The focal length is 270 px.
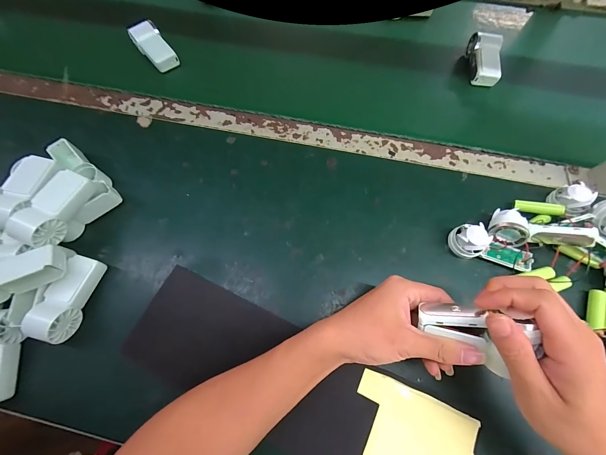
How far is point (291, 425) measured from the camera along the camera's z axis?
267 mm

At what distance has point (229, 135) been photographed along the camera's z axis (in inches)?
15.90

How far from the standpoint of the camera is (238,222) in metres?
0.362

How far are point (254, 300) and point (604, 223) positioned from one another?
0.408m

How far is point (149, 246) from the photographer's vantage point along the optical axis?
0.339 m

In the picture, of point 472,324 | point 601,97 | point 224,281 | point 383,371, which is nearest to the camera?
point 472,324

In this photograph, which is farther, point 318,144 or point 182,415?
point 318,144

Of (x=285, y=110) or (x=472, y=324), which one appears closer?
(x=472, y=324)

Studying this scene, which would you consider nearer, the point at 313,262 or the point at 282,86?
the point at 313,262

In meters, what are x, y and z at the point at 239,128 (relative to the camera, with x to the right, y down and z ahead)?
(-0.098, -0.152, 0.411)

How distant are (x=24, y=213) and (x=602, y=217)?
643 mm

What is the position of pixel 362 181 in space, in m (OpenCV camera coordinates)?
(0.084, -0.064, 0.376)

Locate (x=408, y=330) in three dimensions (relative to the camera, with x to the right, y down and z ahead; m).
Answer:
(0.093, 0.091, 0.237)

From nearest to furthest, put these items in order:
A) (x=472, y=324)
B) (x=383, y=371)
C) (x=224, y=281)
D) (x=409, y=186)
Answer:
1. (x=472, y=324)
2. (x=383, y=371)
3. (x=224, y=281)
4. (x=409, y=186)

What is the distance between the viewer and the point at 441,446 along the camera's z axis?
0.883 ft

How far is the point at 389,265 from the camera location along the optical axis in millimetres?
333

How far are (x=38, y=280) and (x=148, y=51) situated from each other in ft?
1.300

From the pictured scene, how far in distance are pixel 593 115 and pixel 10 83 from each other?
957mm

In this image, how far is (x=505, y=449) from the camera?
265mm

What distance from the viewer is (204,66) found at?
53.0cm

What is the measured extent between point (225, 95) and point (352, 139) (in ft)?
1.055

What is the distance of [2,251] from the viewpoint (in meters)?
0.308

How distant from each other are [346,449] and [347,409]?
3.4 cm
